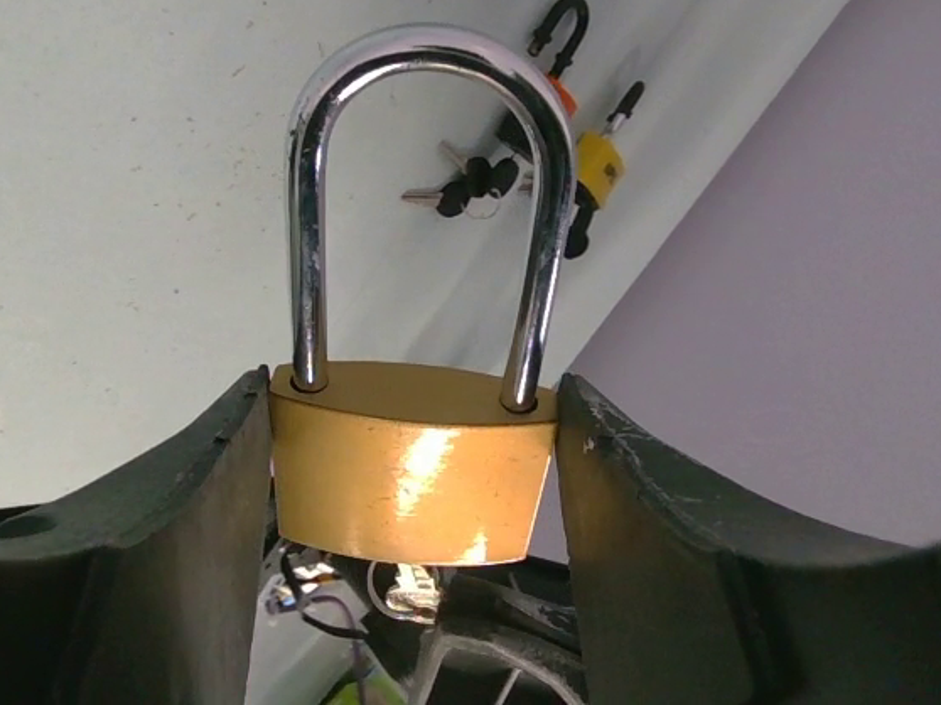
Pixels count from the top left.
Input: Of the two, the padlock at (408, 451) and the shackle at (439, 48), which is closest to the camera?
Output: The shackle.
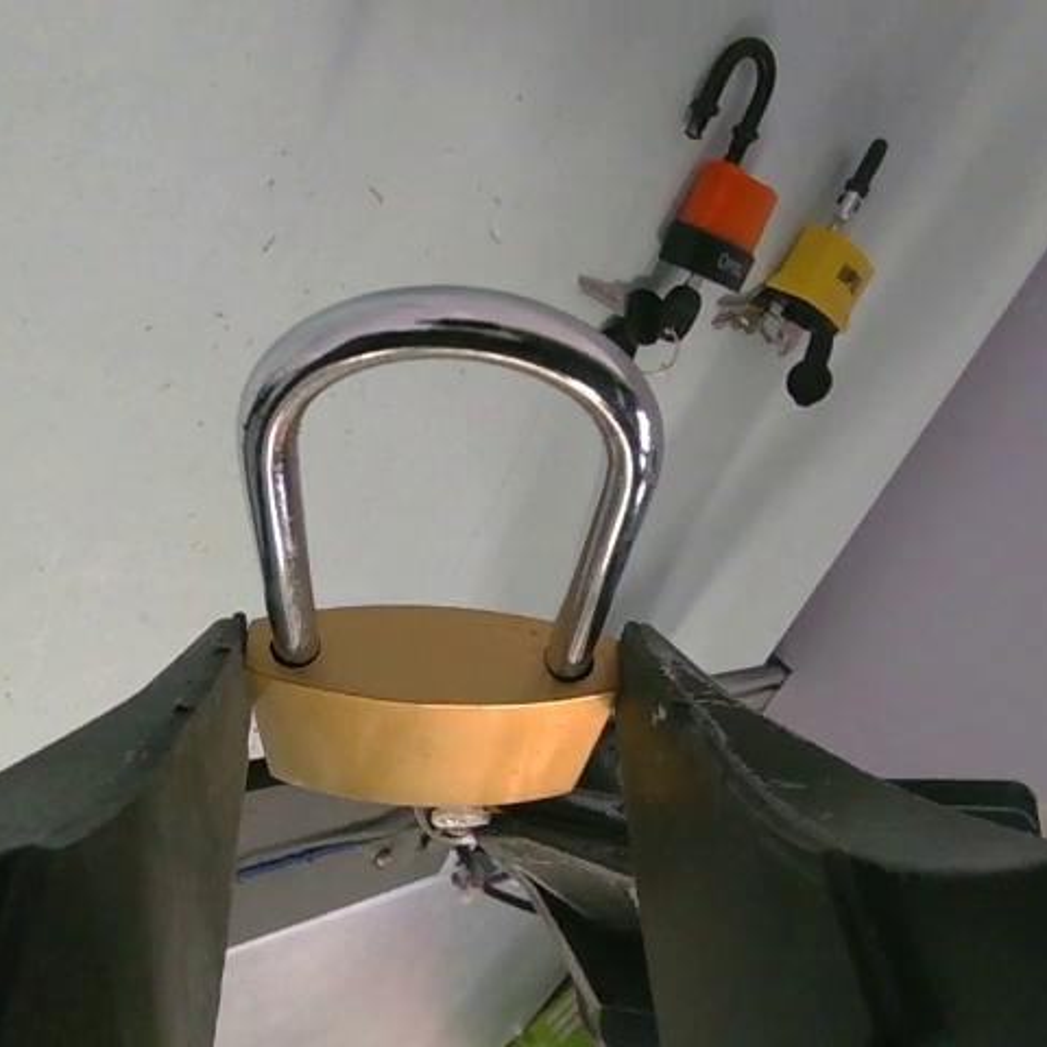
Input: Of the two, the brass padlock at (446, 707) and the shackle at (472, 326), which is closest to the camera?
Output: The shackle.
